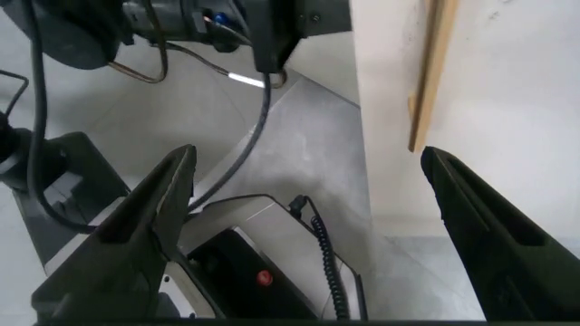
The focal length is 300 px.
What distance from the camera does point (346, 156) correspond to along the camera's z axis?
89.0cm

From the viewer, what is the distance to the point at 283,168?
36.59 inches

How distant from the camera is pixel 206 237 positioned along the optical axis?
0.685m

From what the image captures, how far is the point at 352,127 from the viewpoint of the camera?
928mm

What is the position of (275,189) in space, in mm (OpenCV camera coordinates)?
(-38, 86, 909)

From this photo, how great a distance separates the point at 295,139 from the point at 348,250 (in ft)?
1.246

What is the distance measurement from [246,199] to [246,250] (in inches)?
4.48

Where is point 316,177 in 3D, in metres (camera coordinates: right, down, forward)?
(0.084, 0.046, 0.889)

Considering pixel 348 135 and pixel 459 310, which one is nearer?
pixel 459 310

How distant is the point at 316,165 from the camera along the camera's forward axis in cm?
90.5

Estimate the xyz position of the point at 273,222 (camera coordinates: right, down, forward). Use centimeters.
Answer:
(-3.4, 13.5, 66.4)

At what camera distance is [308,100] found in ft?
3.323

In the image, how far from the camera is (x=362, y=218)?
80.3 cm

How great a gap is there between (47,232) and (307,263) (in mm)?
500

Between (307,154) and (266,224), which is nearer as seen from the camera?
(266,224)

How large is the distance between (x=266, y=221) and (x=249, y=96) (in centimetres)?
43.0

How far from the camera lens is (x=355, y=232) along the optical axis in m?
0.793

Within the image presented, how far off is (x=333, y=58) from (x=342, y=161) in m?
0.309

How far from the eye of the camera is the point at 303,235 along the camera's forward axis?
2.104 feet

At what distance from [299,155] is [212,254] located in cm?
41.1

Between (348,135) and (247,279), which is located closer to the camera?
(247,279)
